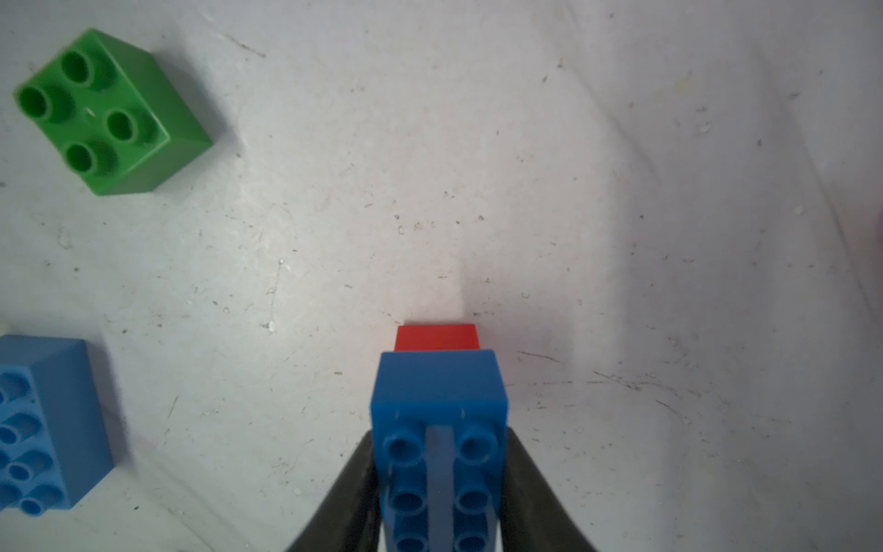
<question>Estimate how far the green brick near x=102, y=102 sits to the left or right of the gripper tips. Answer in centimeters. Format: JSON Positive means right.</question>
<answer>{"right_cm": -10.0}</answer>
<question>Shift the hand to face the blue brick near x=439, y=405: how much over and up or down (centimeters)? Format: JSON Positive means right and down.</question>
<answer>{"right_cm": 0.0, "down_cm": -2.9}</answer>
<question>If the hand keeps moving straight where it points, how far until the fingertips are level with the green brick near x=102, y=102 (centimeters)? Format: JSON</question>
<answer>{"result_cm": 3.9}</answer>
